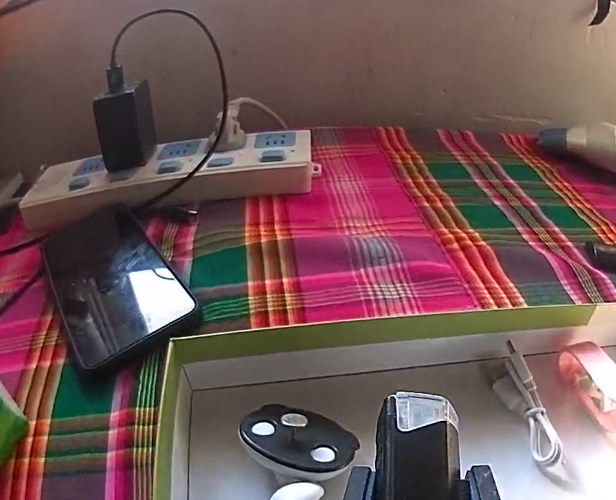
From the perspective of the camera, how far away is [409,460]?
9.7 centimetres

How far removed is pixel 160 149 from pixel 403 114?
0.269 metres

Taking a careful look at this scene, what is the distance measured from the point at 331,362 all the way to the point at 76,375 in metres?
0.141

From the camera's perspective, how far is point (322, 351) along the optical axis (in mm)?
200

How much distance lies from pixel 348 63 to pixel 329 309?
1.071 feet

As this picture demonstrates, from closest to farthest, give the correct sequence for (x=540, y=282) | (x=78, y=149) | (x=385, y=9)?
(x=540, y=282), (x=385, y=9), (x=78, y=149)

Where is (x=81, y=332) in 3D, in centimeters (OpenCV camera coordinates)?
(-12.9, 3.7, 23.7)

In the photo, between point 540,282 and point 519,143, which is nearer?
point 540,282

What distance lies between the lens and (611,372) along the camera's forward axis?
175mm

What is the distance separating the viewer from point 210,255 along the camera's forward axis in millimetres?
298

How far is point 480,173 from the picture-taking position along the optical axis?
1.309ft

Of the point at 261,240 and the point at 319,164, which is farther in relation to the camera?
the point at 319,164

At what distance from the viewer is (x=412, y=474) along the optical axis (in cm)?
9.4

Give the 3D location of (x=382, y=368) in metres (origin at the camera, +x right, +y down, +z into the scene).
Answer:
(0.035, 0.056, 0.210)

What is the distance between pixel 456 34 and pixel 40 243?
1.459 feet

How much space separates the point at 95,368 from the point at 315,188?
0.219 m

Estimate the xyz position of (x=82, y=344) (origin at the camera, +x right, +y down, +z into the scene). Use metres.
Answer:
(-0.126, 0.043, 0.230)

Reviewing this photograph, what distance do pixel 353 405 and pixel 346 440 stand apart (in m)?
0.029

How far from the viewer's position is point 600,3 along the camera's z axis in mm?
413

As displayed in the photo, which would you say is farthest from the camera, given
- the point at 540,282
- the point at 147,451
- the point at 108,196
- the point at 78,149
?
the point at 78,149

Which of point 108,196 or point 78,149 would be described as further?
point 78,149

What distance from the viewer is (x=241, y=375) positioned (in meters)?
0.204

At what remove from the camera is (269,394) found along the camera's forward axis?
0.205 metres
